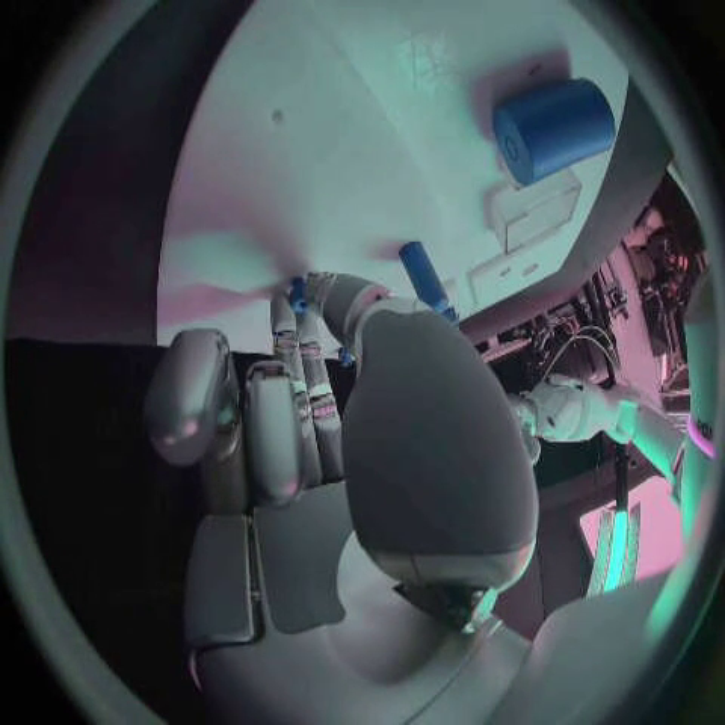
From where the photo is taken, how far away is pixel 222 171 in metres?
0.055

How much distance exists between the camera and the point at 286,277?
0.120 metres

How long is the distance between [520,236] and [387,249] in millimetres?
104

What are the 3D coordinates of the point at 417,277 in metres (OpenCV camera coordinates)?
(0.034, -0.039, 0.111)

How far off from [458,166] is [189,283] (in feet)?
0.524

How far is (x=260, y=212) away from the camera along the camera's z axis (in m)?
0.078

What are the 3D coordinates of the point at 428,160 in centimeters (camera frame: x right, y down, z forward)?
(3.5, -7.9, 7.9)

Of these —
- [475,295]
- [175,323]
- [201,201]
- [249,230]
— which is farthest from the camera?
[475,295]

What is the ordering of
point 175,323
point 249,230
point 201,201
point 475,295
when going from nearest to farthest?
point 201,201 → point 249,230 → point 175,323 → point 475,295

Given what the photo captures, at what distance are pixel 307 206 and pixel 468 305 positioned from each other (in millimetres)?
250

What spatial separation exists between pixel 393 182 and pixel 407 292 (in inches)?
4.26

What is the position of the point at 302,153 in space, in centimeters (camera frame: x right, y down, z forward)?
(-2.2, -6.7, 6.4)

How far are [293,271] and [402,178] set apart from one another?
76 mm

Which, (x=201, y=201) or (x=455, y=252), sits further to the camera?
(x=455, y=252)

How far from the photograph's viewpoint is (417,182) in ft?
0.292

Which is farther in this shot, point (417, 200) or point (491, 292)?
point (491, 292)

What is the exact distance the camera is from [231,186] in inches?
2.45

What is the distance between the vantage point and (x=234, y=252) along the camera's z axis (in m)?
0.090

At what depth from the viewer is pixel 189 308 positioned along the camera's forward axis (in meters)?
0.108

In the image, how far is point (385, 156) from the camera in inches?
2.92

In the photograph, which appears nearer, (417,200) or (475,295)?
(417,200)

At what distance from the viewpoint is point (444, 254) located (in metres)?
0.152

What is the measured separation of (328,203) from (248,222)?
0.039 metres
